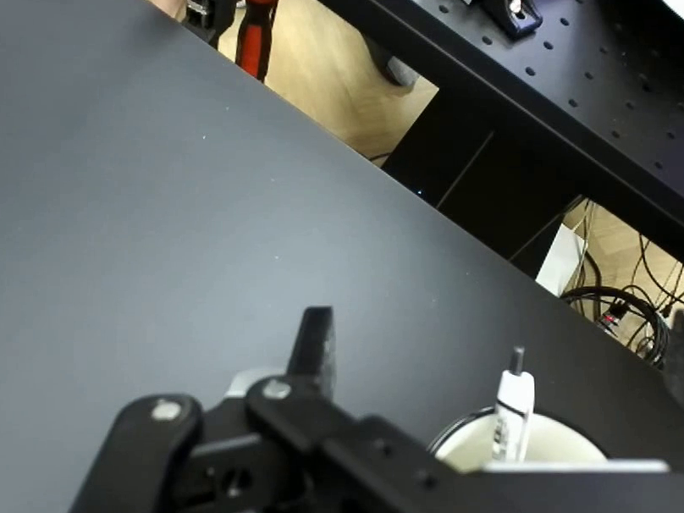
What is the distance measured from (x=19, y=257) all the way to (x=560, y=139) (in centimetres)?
28.7

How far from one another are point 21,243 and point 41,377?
2.58 inches

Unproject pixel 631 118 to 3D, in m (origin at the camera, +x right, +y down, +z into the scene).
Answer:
(0.170, -0.081, 0.354)

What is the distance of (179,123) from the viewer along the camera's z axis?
1.147ft

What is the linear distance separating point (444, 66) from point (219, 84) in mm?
132

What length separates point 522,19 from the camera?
1.170 ft

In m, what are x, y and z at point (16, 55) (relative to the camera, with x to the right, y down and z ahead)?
(-0.171, -0.106, 0.342)

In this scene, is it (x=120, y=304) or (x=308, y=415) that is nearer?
(x=308, y=415)

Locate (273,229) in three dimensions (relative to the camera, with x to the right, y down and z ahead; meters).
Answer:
(-0.036, -0.014, 0.334)

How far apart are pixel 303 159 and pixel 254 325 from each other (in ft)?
0.347

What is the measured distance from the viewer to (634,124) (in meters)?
0.352

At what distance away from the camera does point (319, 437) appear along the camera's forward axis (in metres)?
0.095

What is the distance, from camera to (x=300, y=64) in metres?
1.429

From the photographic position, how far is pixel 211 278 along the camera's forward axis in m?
0.313

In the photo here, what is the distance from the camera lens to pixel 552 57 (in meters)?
0.357

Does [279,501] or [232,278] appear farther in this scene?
[232,278]

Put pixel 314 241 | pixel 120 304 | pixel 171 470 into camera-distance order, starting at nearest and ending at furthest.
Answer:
pixel 171 470 < pixel 120 304 < pixel 314 241

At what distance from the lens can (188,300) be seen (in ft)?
0.999

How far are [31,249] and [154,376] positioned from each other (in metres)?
0.083

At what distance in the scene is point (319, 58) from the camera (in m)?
1.454

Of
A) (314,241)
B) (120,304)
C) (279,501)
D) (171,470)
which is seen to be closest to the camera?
(171,470)

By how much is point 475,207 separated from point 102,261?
31.1 cm

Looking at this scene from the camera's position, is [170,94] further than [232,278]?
Yes
